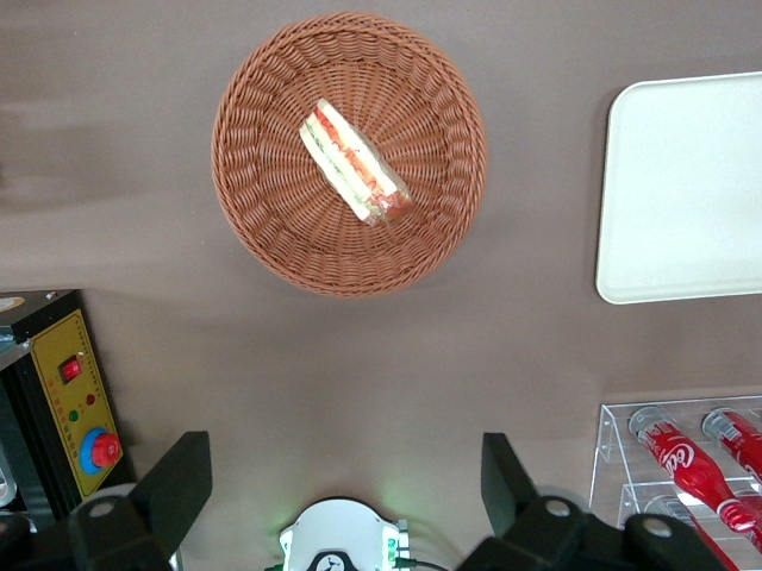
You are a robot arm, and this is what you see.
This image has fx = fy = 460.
Which of the sandwich or the basket at pixel (287, 226) would be the wrong answer to 'which is smaller in real life?'
the basket
If one were laid flat on top of the other, which could end up completely hidden from above, the sandwich or the basket at pixel (287, 226)?
the sandwich
Would a small pan to the right move the tray at pixel (686, 190) closer to the edge of the picture?
no
